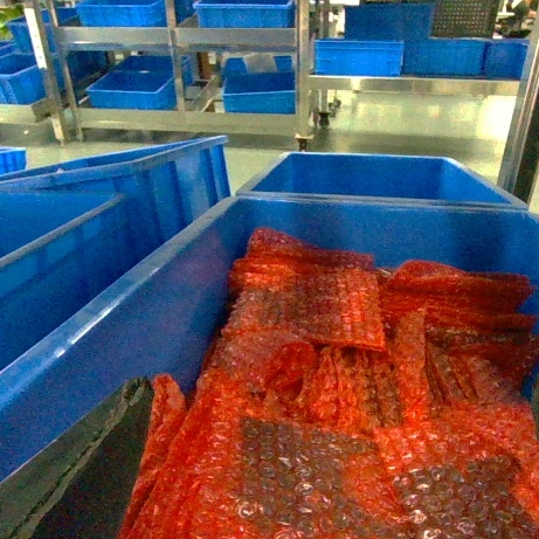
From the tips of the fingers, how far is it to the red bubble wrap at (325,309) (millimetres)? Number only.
337
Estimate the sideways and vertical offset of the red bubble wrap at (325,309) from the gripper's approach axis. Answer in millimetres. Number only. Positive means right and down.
(15, 165)
